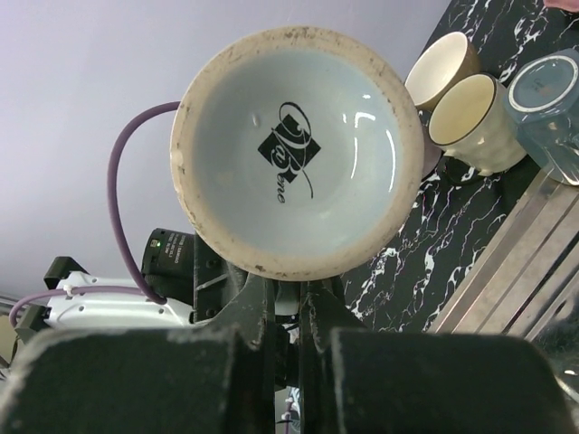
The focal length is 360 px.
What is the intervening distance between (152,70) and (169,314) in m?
0.470

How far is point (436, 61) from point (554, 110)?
301 mm

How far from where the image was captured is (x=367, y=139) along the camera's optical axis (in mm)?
93

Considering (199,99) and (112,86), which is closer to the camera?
(199,99)

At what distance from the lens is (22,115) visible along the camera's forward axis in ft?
2.009

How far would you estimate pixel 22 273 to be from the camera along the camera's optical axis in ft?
2.351

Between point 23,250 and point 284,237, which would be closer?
point 284,237

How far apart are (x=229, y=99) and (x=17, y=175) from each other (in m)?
0.747

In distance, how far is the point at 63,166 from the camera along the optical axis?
65.8cm

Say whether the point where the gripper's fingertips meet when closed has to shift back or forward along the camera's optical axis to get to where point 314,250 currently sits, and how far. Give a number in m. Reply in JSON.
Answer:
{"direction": "back", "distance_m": 0.057}

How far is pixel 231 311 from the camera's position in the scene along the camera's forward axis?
0.296ft

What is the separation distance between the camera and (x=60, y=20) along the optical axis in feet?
1.885

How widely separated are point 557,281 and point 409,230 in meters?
0.216

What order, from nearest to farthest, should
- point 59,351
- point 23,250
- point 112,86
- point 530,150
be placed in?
point 59,351, point 530,150, point 112,86, point 23,250

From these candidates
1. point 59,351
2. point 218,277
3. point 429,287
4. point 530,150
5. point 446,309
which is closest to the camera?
point 59,351

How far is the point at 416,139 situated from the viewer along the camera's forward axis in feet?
0.293

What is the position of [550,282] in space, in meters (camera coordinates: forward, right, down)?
(0.323, 0.237, 0.057)

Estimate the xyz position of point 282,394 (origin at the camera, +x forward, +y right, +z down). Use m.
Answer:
(0.636, -0.019, 0.314)

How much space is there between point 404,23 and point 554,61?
0.501 meters

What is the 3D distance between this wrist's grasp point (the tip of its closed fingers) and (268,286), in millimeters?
41

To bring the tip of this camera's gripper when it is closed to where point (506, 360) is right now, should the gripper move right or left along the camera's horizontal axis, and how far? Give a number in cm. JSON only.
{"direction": "right", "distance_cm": 2.1}

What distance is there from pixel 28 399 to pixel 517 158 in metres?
0.462

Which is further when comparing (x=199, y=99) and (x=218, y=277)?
(x=218, y=277)

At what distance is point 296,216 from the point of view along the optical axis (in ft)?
0.318

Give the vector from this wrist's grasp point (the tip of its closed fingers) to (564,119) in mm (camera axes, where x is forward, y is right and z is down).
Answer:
(111, 203, -95)

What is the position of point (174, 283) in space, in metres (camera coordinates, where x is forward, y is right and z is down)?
(0.312, -0.105, 0.055)

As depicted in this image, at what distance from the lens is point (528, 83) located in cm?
28.1
